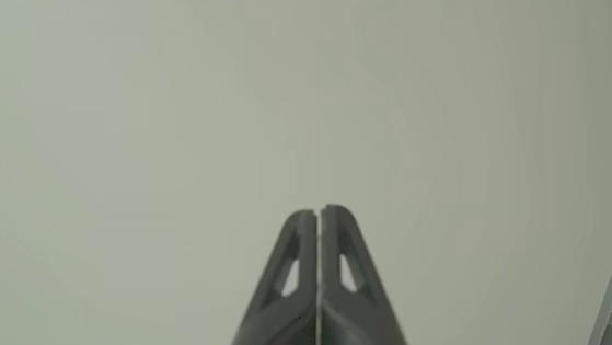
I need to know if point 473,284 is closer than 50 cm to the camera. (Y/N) N.
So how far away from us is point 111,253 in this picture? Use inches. 32.3 in.
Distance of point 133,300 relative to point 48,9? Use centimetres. 45.4 cm.
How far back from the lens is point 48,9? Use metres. 0.660 m.
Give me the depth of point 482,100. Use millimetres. 698 mm.
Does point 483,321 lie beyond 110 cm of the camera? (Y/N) N.
